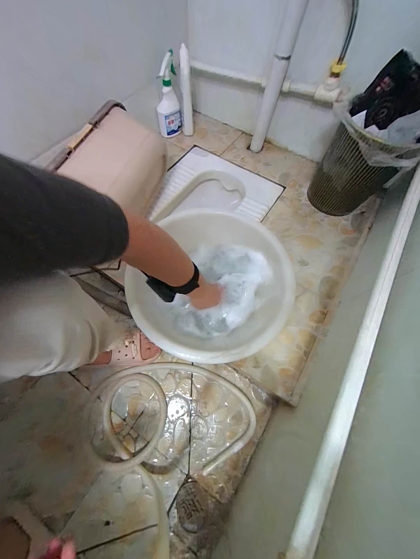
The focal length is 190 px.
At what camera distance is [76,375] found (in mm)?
538

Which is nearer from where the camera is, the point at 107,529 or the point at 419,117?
the point at 107,529

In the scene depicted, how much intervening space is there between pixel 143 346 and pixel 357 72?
1.10 m

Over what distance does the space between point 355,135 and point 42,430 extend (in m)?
1.11

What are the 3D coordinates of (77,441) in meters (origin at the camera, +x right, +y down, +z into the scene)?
(-0.355, 0.435, 0.488)

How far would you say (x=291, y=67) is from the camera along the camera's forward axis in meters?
0.61

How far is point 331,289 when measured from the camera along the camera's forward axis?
0.58 m

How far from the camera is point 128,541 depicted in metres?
0.42

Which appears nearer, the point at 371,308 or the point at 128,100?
the point at 371,308

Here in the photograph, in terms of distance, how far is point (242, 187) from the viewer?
2.629ft

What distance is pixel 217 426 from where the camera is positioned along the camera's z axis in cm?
51.7

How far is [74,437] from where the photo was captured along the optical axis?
1.617 feet

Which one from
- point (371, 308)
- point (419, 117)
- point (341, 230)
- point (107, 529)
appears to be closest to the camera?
point (371, 308)

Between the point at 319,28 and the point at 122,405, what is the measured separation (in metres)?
1.15

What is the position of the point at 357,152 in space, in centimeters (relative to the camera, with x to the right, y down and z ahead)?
(38.8, -33.3, 53.3)

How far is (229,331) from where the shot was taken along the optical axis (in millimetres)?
492

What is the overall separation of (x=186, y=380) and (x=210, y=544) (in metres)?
0.34

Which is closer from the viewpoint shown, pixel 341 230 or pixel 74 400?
pixel 74 400

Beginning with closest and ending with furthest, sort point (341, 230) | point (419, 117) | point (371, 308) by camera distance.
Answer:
point (371, 308) < point (419, 117) < point (341, 230)

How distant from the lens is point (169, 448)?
49.3 centimetres

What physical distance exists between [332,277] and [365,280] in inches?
3.10

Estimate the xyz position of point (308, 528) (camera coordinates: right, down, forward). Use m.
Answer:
(0.112, 0.284, 0.213)

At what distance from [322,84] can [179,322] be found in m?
0.83
